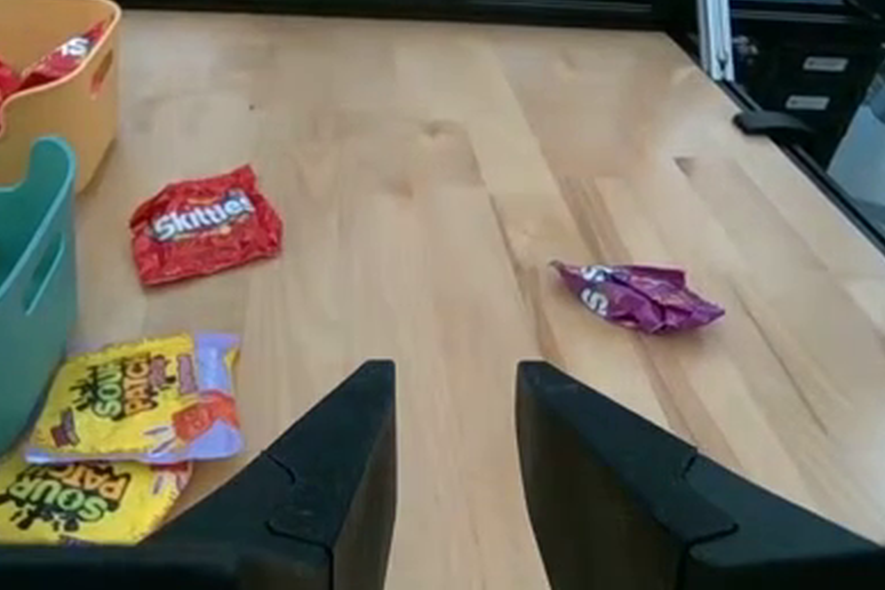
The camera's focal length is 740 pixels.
Q: To help someone find the purple packet @ 636,293, should I tell them to look right of the yellow candy packet @ 138,401 in the image? Answer in JSON.
A: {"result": "yes"}
Q: Suppose the camera were aimed squarely at the purple packet @ 636,293. Which way, right or left, should it pan to center the yellow candy packet @ 138,401? Answer in JSON.
A: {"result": "left"}
Q: Ranking the objects by how close they appear to the image's bottom edge, closest first, does the yellow candy packet @ 138,401 rank above the purple packet @ 636,293? Answer in JSON.
A: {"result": "yes"}
Q: If this image were a map with north pointing down, which of the yellow candy packet @ 138,401 or the purple packet @ 636,293 would lie further north? Answer in JSON.
A: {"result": "the yellow candy packet"}
